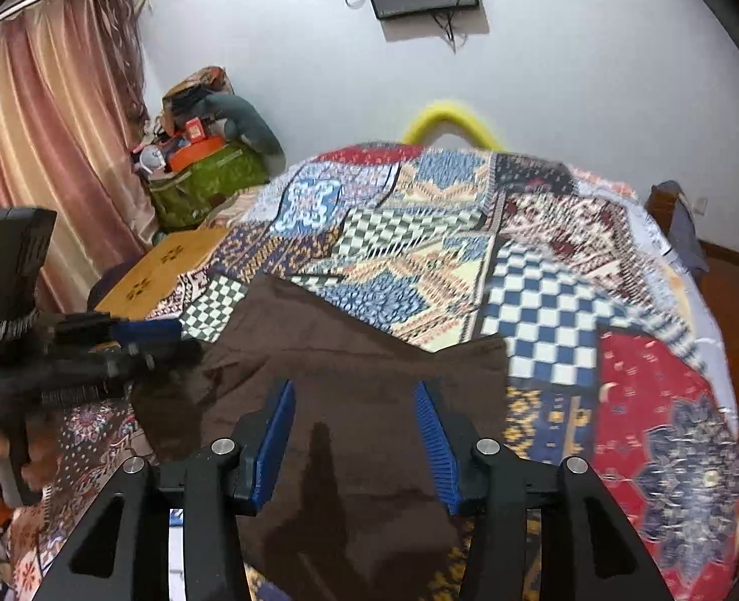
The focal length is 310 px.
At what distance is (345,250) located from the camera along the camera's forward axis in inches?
16.85

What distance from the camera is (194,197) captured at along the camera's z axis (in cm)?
128.4

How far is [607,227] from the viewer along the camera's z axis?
326 mm

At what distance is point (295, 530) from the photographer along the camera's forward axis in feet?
0.407

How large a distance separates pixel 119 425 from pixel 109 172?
1742 millimetres

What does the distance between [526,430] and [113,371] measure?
225 millimetres

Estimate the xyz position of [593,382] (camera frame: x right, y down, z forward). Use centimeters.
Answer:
(14.3, 4.9, 15.4)

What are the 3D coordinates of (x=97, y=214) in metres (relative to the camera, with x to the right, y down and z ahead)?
(-1.413, -0.476, 1.119)

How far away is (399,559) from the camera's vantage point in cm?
10.8

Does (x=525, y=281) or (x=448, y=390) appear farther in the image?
(x=525, y=281)

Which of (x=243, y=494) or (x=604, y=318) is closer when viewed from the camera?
(x=243, y=494)

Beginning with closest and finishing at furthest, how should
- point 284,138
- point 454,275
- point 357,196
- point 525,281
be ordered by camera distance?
1. point 525,281
2. point 454,275
3. point 357,196
4. point 284,138

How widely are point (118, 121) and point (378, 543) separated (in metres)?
2.147

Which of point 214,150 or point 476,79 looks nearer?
point 476,79

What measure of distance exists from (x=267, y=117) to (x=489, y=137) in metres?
1.081

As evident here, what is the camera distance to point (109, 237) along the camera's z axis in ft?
3.916

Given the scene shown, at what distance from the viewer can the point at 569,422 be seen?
5.69 inches

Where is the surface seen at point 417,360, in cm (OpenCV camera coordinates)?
(3.1, 3.8, 19.2)

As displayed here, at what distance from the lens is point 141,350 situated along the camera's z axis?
0.466ft

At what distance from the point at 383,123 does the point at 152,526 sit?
1434 mm

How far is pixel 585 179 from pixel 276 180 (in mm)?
615

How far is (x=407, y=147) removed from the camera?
1.978 feet

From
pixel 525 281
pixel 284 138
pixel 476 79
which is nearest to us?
pixel 525 281
